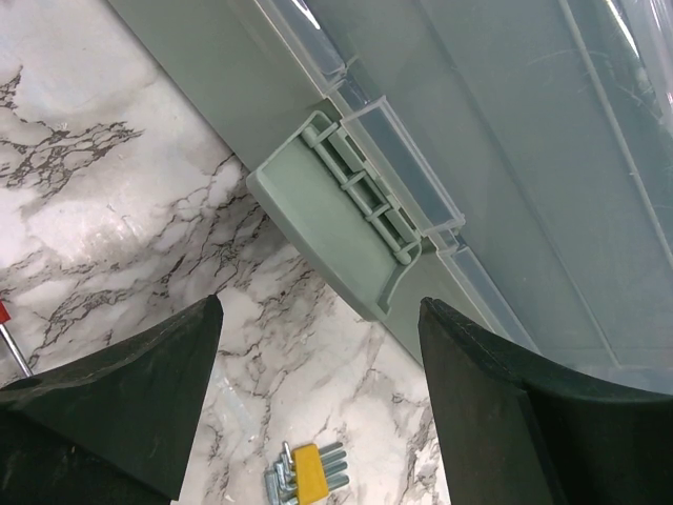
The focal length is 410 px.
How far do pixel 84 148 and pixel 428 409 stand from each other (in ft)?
1.031

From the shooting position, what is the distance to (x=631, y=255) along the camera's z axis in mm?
178

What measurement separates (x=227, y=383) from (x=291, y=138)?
148 millimetres

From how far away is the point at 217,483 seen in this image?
22.9cm

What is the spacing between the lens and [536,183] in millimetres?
172

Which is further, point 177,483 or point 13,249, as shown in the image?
point 13,249

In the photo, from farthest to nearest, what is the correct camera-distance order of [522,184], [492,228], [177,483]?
1. [492,228]
2. [522,184]
3. [177,483]

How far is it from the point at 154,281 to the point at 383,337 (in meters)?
0.181

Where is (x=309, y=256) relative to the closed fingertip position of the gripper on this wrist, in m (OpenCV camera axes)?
(-0.006, -0.019, 0.026)

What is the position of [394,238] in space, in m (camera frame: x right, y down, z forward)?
(0.028, -0.010, 0.211)

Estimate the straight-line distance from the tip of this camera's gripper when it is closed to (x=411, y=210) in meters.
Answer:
0.077

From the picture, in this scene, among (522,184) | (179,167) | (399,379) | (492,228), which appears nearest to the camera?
(522,184)

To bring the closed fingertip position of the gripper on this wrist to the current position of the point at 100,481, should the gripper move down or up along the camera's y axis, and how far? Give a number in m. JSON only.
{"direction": "down", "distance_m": 0.022}

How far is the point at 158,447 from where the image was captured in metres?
0.096

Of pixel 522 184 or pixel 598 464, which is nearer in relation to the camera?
pixel 598 464

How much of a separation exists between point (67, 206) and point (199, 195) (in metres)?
0.069

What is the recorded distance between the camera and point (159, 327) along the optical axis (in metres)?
0.111

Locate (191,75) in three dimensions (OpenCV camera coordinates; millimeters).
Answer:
(-82, -102, 228)

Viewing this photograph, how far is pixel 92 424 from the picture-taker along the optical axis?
0.070 metres

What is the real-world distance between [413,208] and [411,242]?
0.019 metres

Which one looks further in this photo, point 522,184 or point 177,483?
point 522,184

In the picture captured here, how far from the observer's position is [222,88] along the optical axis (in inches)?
8.55

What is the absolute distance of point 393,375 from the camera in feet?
1.089

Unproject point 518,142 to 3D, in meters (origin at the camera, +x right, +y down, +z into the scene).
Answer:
(0.072, -0.046, 0.163)

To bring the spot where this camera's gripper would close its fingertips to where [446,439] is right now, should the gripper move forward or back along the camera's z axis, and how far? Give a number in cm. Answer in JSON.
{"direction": "back", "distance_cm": 3.4}

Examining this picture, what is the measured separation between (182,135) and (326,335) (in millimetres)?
162

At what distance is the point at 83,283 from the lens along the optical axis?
0.202m
